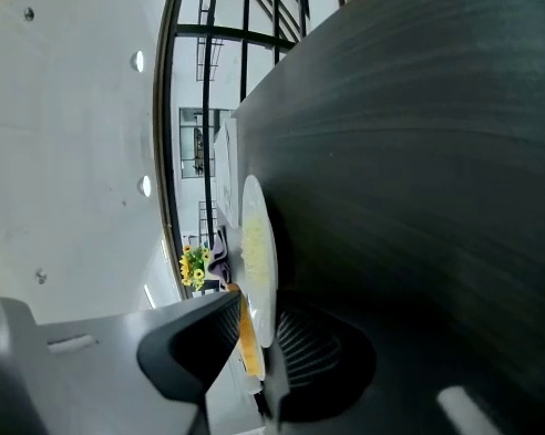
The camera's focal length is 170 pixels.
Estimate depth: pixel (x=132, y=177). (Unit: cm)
390.7cm
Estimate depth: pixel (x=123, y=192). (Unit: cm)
349.9cm
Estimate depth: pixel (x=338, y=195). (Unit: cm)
7.7cm
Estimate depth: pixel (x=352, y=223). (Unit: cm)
7.1cm
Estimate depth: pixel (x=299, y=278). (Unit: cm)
11.7cm
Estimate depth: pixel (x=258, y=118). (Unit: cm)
15.6cm
